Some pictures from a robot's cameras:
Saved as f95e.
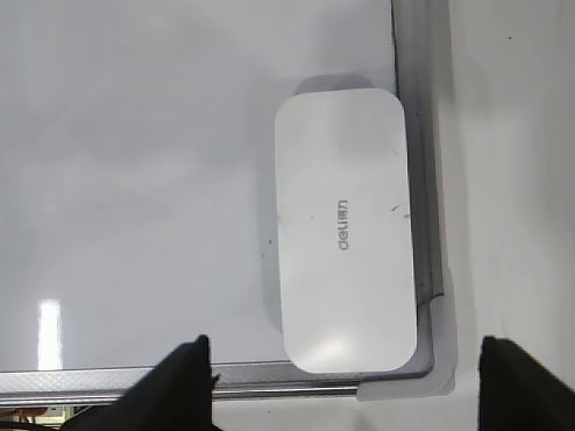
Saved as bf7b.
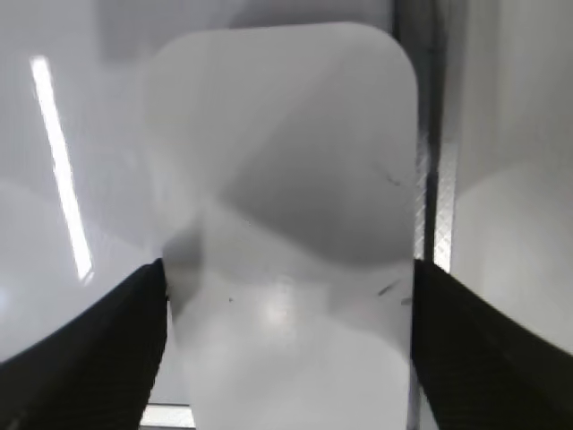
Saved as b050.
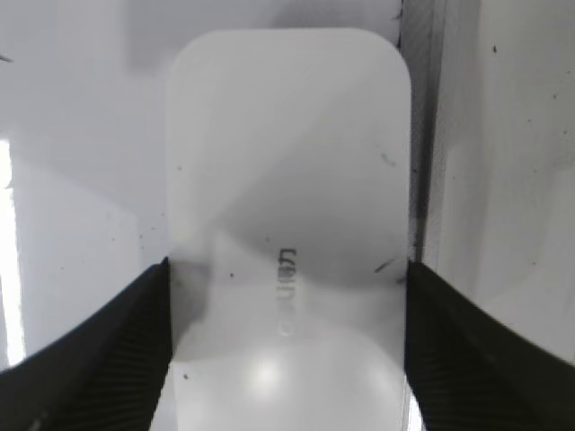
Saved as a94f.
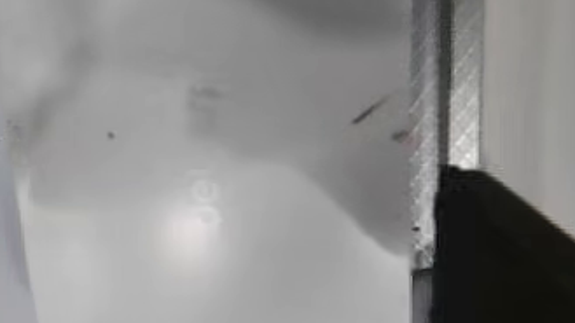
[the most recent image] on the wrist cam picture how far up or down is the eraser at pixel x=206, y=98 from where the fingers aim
0.9 centimeters up
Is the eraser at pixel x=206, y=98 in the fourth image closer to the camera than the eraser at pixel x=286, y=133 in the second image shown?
nope
